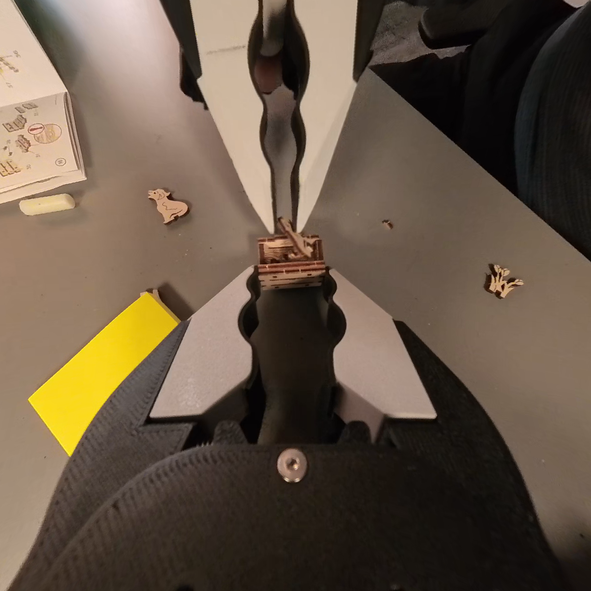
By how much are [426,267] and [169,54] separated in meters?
0.28

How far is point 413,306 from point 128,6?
367 millimetres

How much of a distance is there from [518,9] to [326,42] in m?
0.37

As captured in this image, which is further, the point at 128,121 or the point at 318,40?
the point at 128,121

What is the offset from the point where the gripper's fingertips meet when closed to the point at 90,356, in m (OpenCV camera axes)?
(-0.109, 0.047, -0.020)

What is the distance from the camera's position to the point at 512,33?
0.27 meters

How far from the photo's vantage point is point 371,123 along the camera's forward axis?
0.20 metres

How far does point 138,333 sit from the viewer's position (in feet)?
0.44

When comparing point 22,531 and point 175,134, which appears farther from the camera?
point 175,134

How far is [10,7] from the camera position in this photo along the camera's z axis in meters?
0.17

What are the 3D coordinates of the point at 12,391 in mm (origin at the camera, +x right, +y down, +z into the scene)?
(-152, 52, 133)

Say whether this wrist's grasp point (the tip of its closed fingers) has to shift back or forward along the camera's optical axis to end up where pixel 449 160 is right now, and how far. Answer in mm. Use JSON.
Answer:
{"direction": "forward", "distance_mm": 35}

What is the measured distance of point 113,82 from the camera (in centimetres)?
20.2

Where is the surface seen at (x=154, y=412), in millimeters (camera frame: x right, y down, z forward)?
(-36, 30, 63)

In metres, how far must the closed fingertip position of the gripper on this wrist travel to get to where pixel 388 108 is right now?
0.16

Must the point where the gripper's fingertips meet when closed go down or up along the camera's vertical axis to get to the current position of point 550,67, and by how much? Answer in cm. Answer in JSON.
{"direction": "up", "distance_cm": 18.7}

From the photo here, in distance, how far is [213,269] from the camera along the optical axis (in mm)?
157

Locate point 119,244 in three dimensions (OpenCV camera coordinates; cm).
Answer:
(-11.4, -3.3, 16.0)

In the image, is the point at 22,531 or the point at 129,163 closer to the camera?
the point at 22,531

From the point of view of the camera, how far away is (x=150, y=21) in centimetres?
22.5

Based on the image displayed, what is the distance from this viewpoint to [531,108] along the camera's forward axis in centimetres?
23.1

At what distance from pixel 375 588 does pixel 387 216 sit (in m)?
0.17

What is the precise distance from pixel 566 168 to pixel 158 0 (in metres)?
0.40

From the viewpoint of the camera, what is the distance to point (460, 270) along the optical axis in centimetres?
16.1

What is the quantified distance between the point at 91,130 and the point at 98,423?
0.23 metres

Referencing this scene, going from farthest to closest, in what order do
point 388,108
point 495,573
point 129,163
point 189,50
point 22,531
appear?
point 388,108
point 129,163
point 22,531
point 189,50
point 495,573

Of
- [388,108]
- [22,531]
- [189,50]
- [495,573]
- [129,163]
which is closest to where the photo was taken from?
[495,573]
